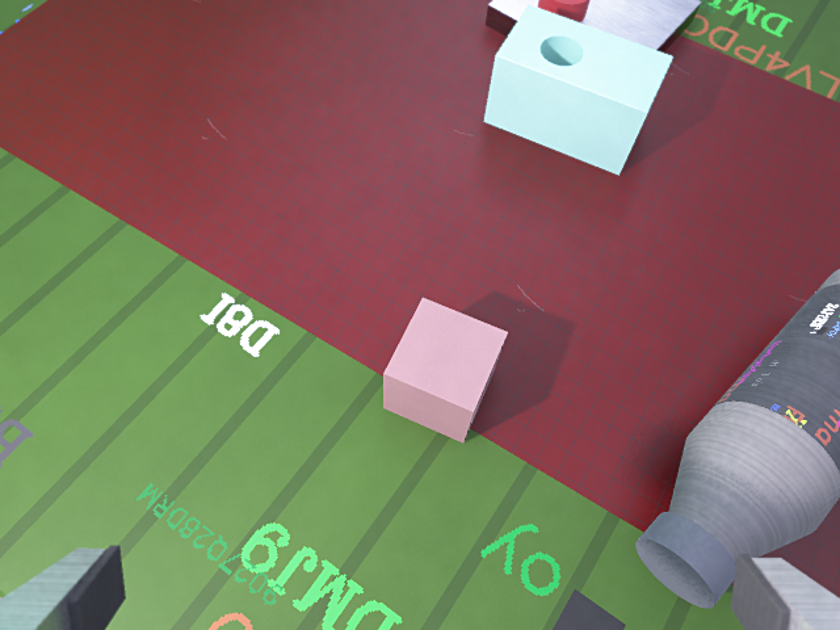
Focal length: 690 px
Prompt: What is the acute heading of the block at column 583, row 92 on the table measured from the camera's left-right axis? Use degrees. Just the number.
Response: 26

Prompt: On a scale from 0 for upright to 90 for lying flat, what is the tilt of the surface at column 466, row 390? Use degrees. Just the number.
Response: 90

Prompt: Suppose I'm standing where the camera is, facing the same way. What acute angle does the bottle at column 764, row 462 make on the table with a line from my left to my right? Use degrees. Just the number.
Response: 44

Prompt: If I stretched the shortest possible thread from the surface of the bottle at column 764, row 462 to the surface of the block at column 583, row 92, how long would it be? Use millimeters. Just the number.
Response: 103

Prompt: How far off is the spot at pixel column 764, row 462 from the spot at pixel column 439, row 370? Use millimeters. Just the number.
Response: 113

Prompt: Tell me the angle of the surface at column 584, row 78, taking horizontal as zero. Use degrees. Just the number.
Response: 0

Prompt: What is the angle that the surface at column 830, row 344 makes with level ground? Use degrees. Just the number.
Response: 27

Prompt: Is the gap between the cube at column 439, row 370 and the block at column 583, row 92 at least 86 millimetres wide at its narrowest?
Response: yes

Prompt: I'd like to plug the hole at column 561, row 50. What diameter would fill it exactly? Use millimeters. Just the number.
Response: 21

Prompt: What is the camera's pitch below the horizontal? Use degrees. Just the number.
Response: 61

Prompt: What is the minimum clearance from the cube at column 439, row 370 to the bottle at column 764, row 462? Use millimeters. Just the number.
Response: 70

